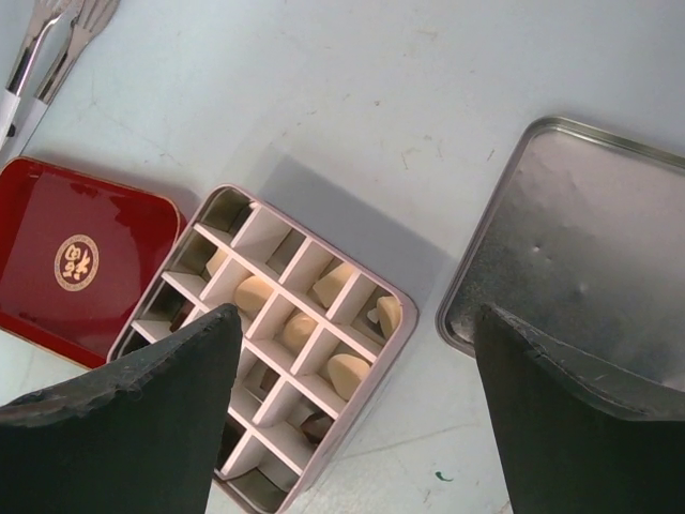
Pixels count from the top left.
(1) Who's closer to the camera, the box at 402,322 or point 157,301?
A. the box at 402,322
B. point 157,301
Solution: A
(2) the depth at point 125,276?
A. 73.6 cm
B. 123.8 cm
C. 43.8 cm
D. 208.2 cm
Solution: C
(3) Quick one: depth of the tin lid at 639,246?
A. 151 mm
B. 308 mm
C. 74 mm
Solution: B
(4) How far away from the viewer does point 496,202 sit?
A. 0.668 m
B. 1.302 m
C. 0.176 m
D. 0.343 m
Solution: D
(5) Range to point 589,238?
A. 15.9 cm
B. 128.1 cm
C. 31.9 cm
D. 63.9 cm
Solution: C
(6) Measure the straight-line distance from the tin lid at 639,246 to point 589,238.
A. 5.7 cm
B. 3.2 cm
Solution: B
